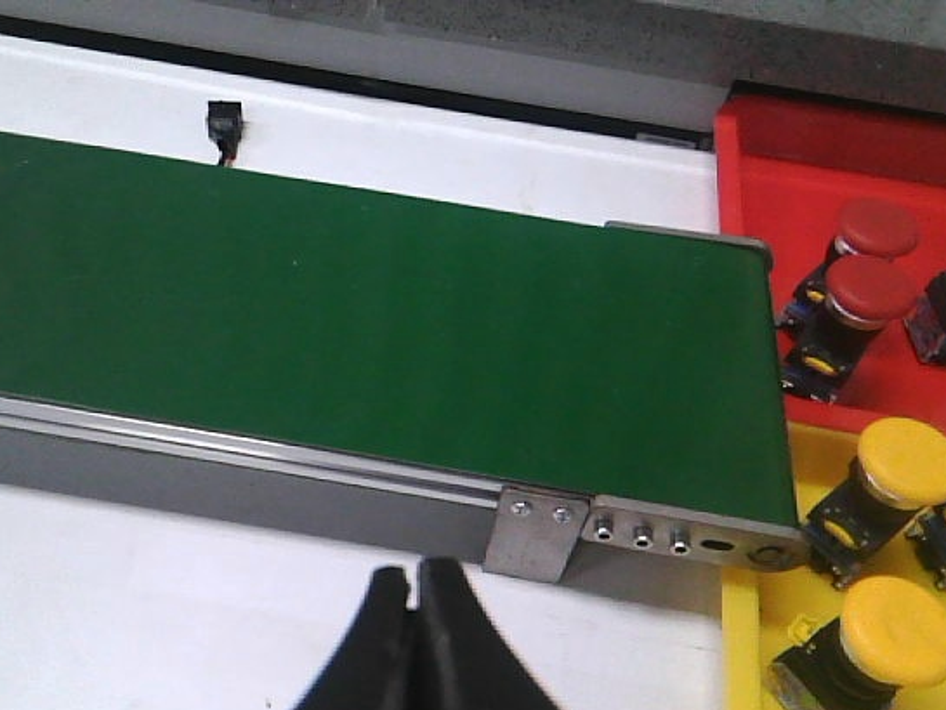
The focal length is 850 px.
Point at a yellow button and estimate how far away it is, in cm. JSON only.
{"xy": [900, 637], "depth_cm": 27.9}
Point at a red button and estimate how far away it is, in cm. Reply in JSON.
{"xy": [877, 226], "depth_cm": 40.2}
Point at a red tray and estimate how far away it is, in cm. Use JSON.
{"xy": [792, 157], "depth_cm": 54.5}
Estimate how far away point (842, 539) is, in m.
0.348
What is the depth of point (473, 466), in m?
0.320
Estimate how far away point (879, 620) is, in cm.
28.2
